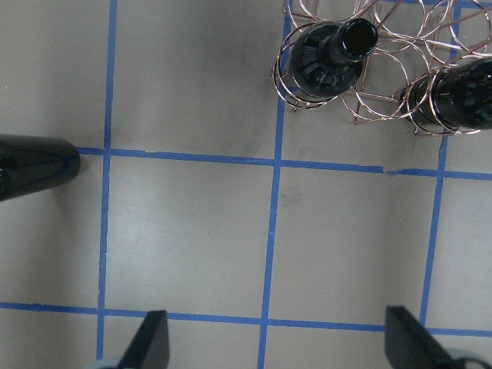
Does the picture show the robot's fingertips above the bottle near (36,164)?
no
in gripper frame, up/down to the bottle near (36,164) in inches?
2.3 inches up
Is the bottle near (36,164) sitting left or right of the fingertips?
left
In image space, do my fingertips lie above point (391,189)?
no
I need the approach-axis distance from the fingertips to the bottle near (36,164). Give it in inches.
9.4 inches
